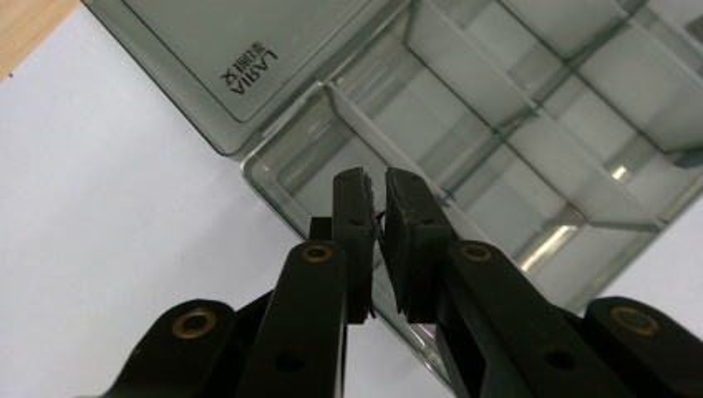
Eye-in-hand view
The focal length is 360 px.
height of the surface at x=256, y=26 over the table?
about 0.7 in
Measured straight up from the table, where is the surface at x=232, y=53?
about 0.7 in
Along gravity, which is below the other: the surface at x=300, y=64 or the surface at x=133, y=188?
the surface at x=133, y=188
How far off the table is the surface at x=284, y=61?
about 0.8 in
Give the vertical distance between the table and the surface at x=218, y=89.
about 0.7 in
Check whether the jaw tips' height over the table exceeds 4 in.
nope
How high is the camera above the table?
about 7.0 in
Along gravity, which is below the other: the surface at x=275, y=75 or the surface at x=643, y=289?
the surface at x=643, y=289
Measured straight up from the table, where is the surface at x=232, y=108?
about 0.8 in
